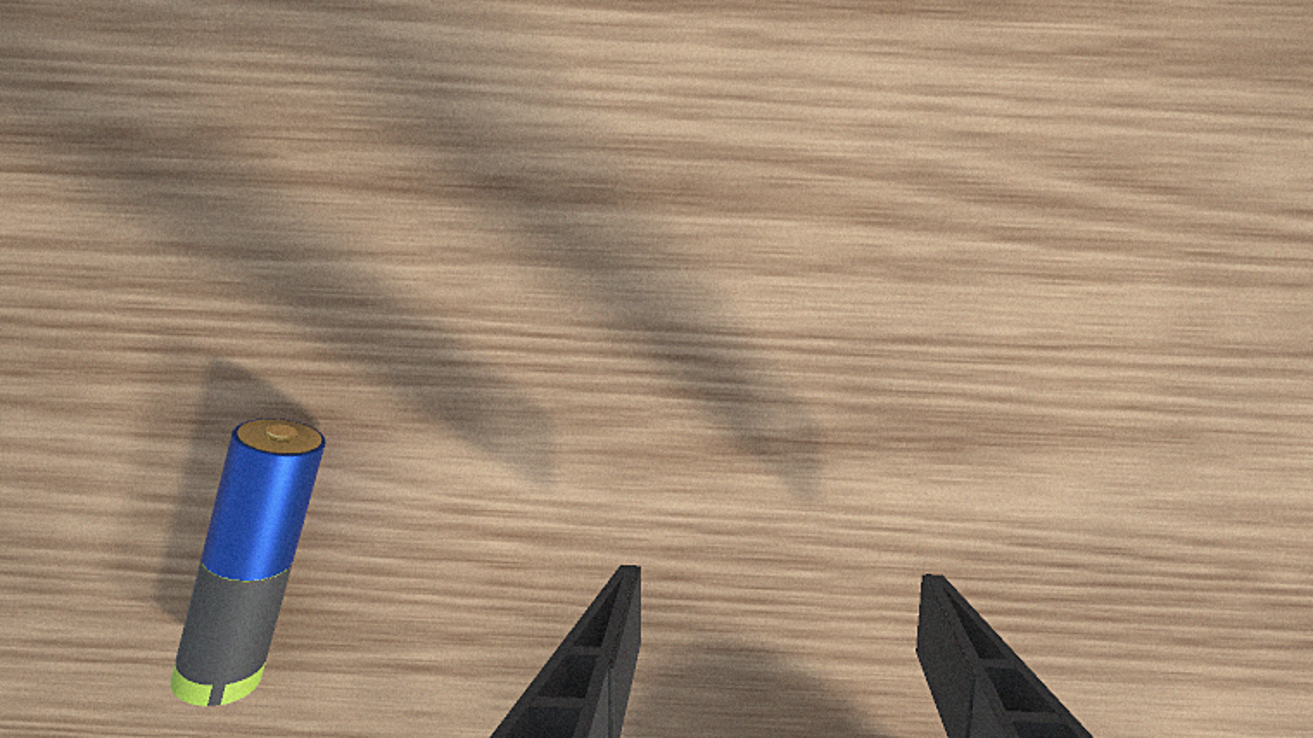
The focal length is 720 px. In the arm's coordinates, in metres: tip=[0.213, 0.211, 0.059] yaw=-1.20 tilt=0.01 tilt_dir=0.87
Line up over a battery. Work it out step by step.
Battery: at (246, 560)
Where the gripper would land: (774, 547)
Error right in the picture ~ -0.117 m
Error up in the picture ~ 0.002 m
Picture right, in the arm's axes = (cos(yaw), sin(yaw)) = (cos(-1.20), sin(-1.20)) = (0.362, -0.932)
Picture up, in the arm's axes = (-sin(yaw), cos(yaw)) = (0.932, 0.362)
Move = error right * picture right + error up * picture up = -0.117 * (0.362, -0.932) + 0.002 * (0.932, 0.362) = (-0.040, 0.110) m
New position = tip + move = (0.213, 0.211) + (-0.040, 0.110) = (0.173, 0.321) m
Length of the move = sqrt((-0.040)**2 + 0.110**2) = 0.117 m
Lined up already (within 0.02 m)? 0.117 >= 0.02, so no
